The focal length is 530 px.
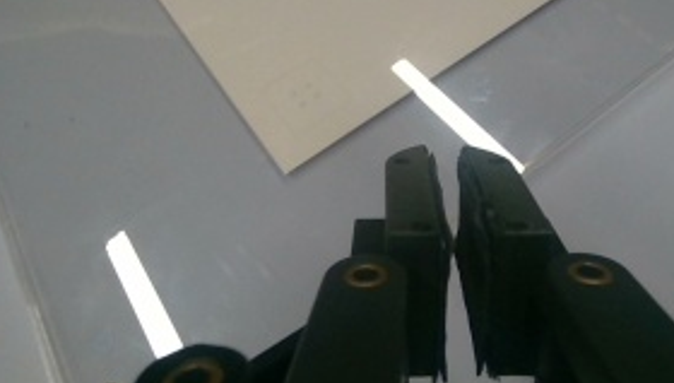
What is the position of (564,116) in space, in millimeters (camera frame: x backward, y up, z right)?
(-160, 24, 73)

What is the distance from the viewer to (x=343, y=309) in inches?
2.44

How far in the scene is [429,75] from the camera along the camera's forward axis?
0.179 meters

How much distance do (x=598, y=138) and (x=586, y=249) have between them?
3.8 centimetres

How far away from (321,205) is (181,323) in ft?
0.168

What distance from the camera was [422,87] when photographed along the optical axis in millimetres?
177

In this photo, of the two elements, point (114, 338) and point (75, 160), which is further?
point (75, 160)

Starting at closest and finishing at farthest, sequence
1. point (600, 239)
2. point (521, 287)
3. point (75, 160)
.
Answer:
point (521, 287) → point (600, 239) → point (75, 160)

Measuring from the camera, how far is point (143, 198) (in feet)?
0.588

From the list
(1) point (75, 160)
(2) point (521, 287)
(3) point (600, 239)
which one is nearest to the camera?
(2) point (521, 287)

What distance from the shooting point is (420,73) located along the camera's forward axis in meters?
0.180

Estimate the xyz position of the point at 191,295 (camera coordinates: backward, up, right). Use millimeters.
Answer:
(-159, -30, -41)

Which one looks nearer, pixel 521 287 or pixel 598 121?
pixel 521 287

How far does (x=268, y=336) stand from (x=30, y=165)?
11.3 centimetres

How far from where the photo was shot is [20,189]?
0.192 metres

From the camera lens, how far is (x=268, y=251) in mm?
161

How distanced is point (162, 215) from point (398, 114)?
0.271 feet

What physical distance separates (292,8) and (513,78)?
3.67 inches

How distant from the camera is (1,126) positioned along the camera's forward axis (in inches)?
8.22

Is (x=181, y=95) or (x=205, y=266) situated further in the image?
(x=181, y=95)

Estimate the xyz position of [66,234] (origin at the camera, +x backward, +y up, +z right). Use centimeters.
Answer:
(-17.9, -1.3, -8.5)

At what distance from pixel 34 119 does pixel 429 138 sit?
0.485ft

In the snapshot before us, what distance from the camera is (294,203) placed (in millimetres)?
167
